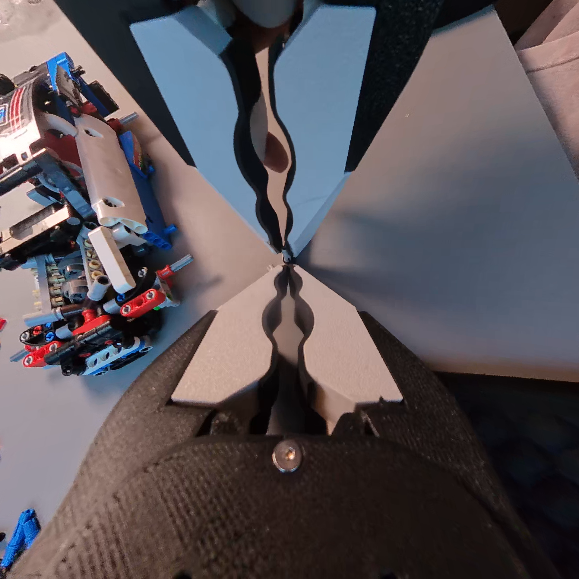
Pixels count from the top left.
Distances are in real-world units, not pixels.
The distance from the spot at pixel x=255, y=194 to the spot at pixel x=245, y=59 is 4.1 cm.
The distance from the spot at pixel x=85, y=100 to the spot at pixel x=296, y=96 is 26.5 cm.
The distance from the spot at pixel x=164, y=199 to the spot at pixel x=540, y=104 is 26.9 cm.
